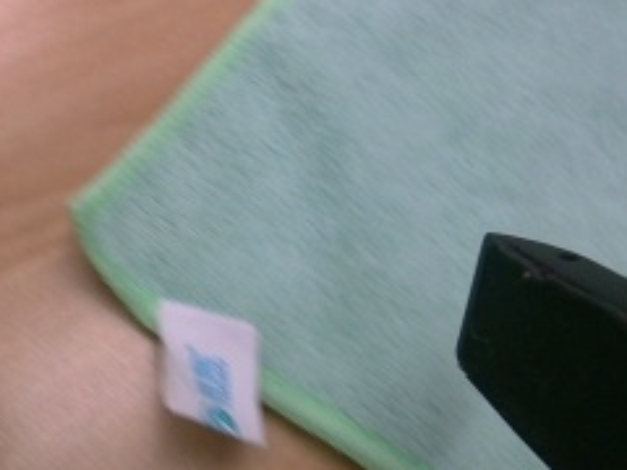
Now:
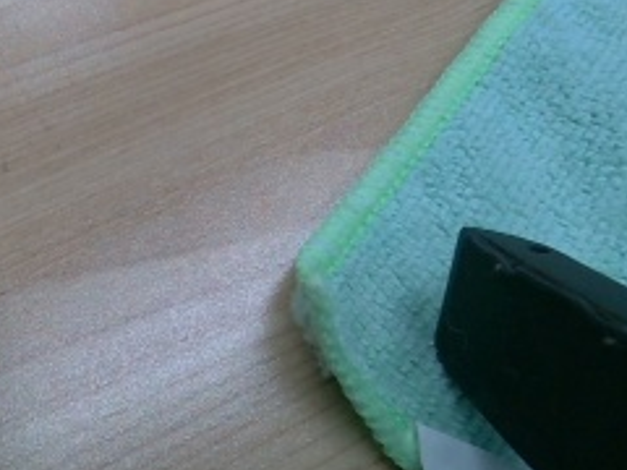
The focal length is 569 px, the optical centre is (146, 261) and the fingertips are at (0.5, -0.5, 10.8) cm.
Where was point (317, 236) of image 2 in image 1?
[96, 181]
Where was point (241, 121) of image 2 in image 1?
[54, 110]
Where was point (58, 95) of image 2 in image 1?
out of view
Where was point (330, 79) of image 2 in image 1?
[123, 74]
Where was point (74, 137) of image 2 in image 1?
out of view
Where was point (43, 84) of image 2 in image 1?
out of view
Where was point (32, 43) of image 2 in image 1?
out of view
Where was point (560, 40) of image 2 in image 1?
[288, 33]
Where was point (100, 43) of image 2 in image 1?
out of view
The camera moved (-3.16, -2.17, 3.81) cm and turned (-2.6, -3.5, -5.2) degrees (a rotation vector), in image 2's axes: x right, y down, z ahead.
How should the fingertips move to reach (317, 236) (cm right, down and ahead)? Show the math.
In image 1: (96, 181)
Lens distortion: small
With the camera's turn undone = (96, 181) rotated by (2.6, 3.5, 5.2) degrees = (139, 152)
Parallax in x = 139 - 317 = -178 px
Pixels from centre = 139 - 146 = -7 px
Depth = (focal length * move right - pixels from centre * move ahead) / parallax = (569 * (-3.16) - (-7) * 3.81) / (-178) = (-1798.04 - (-26.67)) / (-178) = -1771.37 / (-178) = 10.0 cm
Right of the camera = (x - centre x) * depth / focal length = (317 - 146) * 10.0 / 569 = 3.0 cm
Down from the camera = (y - centre y) * depth / focal length = (236 - 261) * 10.0 / 569 = -0.4 cm
Offset = (right, down, depth) - fingertips = (3.0, -0.4, 10.0) - (0.5, -0.5, 10.8) = (2.5, 0.1, -0.8) cm
Would the fingertips close on that exact spot? maybe
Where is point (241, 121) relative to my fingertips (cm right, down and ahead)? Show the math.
In image 1: (54, 110)
Lens distortion: small
With the camera's turn undone = (54, 110) rotated by (2.6, 3.5, 5.2) degrees = (104, 77)
Parallax in x = 104 - 241 = -137 px
Pixels from centre = 104 - 146 = -42 px
Depth = (focal length * move right - pixels from centre * move ahead) / parallax = (569 * (-3.16) - (-42) * 3.81) / (-137) = (-1798.04 - (-160.02)) / (-137) = -1638.02 / (-137) = 12.0 cm
Right of the camera = (x - centre x) * depth / focal length = (241 - 146) * 12.0 / 569 = 2.0 cm
Down from the camera = (y - centre y) * depth / focal length = (121 - 261) * 12.0 / 569 = -3.0 cm
Offset = (right, down, depth) - fingertips = (2.0, -3.0, 12.0) - (0.5, -0.5, 10.8) = (1.5, -2.5, 1.2) cm
Would the fingertips close on that exact spot? no
